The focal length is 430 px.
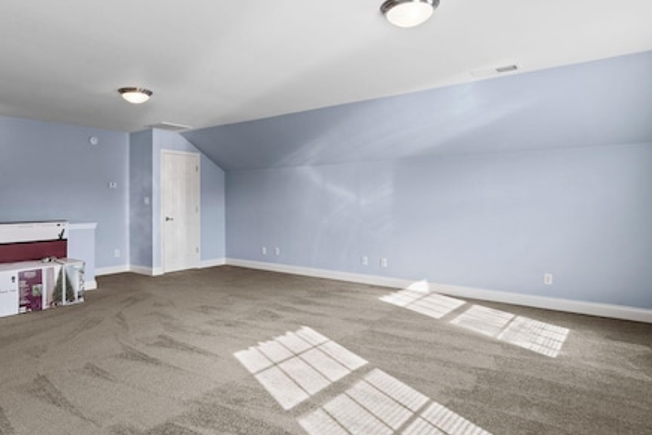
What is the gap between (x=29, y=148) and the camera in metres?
5.98

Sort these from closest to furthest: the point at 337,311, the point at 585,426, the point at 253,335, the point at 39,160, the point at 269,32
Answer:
the point at 585,426, the point at 269,32, the point at 253,335, the point at 337,311, the point at 39,160

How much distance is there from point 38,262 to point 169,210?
261 cm

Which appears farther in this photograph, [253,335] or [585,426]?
[253,335]

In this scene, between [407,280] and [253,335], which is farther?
[407,280]

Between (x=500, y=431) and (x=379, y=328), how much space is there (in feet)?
6.47

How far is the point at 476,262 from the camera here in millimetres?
5862

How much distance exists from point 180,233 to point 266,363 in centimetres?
478

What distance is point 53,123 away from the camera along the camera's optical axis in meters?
6.22

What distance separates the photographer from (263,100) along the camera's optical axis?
5.20m

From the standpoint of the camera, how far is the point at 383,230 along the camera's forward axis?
662 cm

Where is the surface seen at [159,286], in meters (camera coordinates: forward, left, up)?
(6.14, 2.47, -1.01)

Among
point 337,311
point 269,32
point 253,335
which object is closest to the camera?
point 269,32

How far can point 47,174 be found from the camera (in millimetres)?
6189

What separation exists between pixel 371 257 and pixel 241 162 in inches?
118

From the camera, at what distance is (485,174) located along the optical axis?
5801 millimetres

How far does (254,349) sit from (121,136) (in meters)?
5.23

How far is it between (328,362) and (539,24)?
2960mm

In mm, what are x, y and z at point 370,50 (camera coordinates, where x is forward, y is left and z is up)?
(3626, -352, 1404)

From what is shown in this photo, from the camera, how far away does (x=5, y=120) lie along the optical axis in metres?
5.72

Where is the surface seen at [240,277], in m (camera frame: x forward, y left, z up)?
(7.07, 1.45, -0.99)

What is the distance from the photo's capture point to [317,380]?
3.10 metres

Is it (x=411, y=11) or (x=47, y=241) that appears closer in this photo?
(x=411, y=11)
